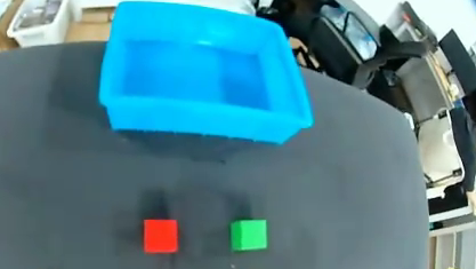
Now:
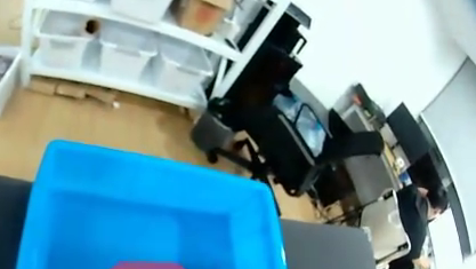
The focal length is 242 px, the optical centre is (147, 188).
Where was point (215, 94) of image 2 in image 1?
[262, 4]
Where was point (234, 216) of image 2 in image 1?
[261, 54]
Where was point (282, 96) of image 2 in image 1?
[329, 7]
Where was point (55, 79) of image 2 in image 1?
[106, 8]
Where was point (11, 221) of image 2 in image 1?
[98, 63]
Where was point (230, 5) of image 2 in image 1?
out of view
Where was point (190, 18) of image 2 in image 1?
out of view
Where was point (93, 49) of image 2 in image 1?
out of view
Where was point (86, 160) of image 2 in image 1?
[146, 13]
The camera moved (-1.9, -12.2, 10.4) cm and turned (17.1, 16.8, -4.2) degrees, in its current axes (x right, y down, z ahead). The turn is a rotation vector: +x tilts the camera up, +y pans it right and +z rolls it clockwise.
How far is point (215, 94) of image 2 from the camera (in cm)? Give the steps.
In image 1: (262, 4)
Lens distortion: too large to triangulate
Depth by eye ≈ 129.4 cm
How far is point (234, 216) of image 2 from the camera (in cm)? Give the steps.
In image 1: (261, 54)
Lens distortion: too large to triangulate
Depth by eye ≈ 27.8 cm
